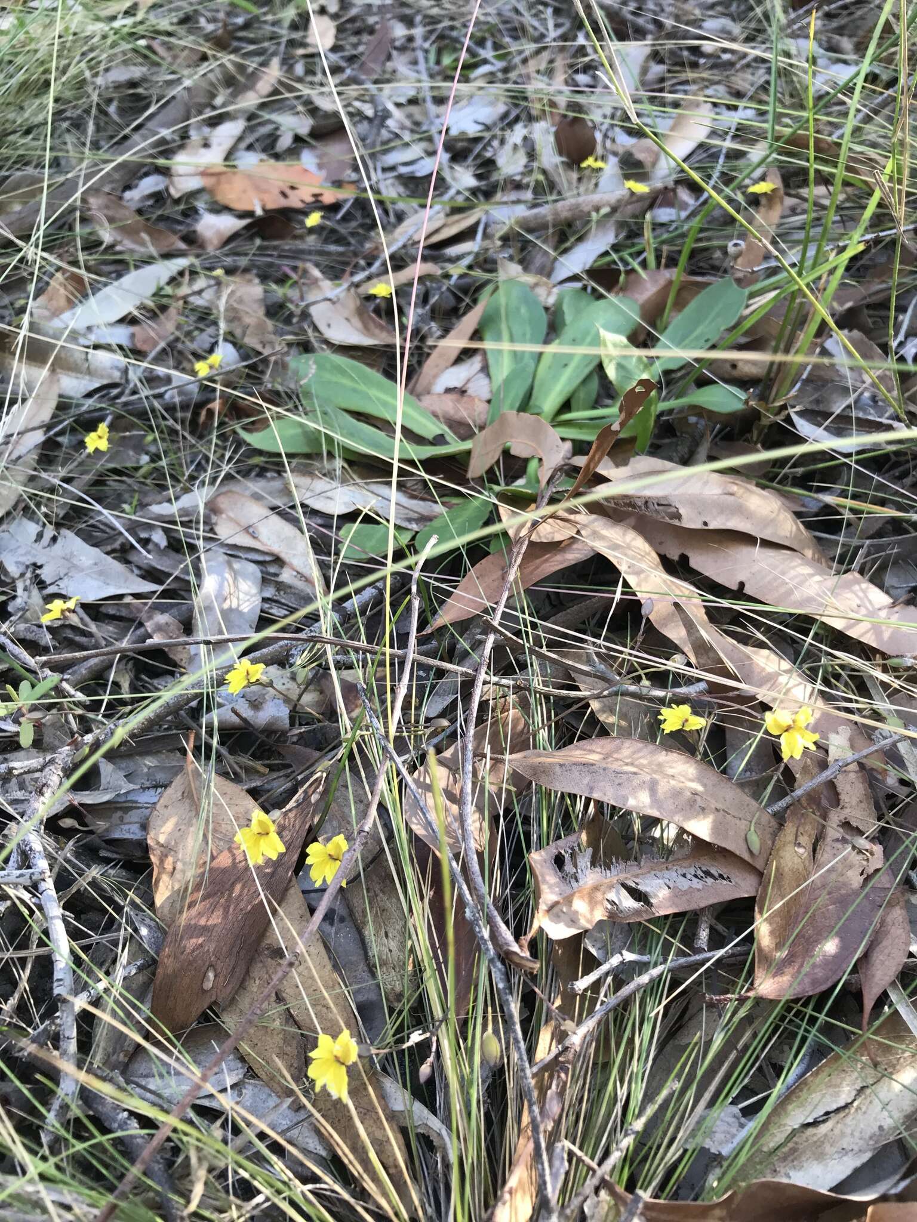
need distance the dead leaf with holes at 821,886 to the point at 370,611 8.9 in.
What's the z-distance of the decaying leaf fragment at 631,885 from the camera? 15.9 in.
What's the distance from my viewpoint to the thin bare stick at 622,996? 14.8 in.
How far does the green oval leaf at 506,332 sit from the decaying leaf fragment at 631,885? 13.5 in.
Give the depth of the dead leaf with holes at 821,886 relative to the camera. 16.0 in.
Estimate how far the point at 823,667 lies from the curled dry leaf at 219,901 in the physical scene. 10.1 in.
